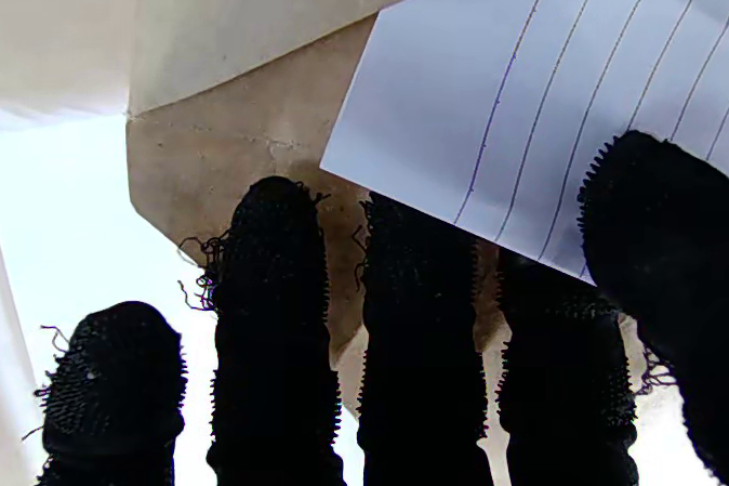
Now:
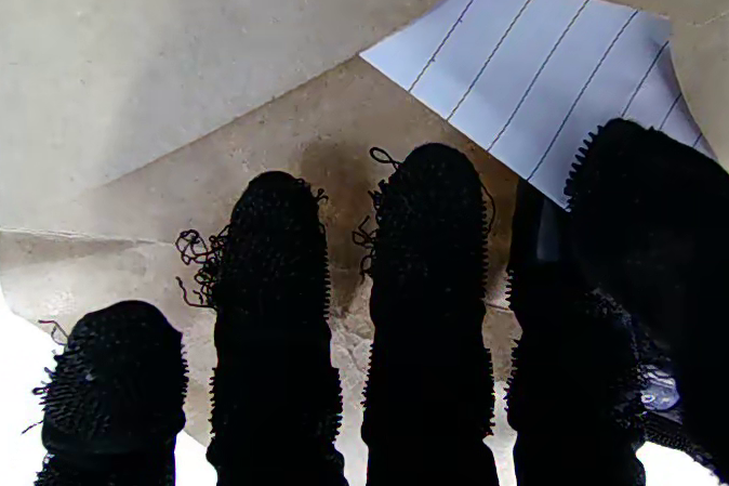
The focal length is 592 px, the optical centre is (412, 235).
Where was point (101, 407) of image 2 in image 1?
on the gripper
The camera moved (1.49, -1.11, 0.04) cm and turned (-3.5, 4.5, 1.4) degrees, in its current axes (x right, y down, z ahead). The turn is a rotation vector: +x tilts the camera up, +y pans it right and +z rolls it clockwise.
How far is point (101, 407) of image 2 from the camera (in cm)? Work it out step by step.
Same point in image 1: it moves with the camera, so can't triangulate
Depth by eye ≈ 9.5 cm
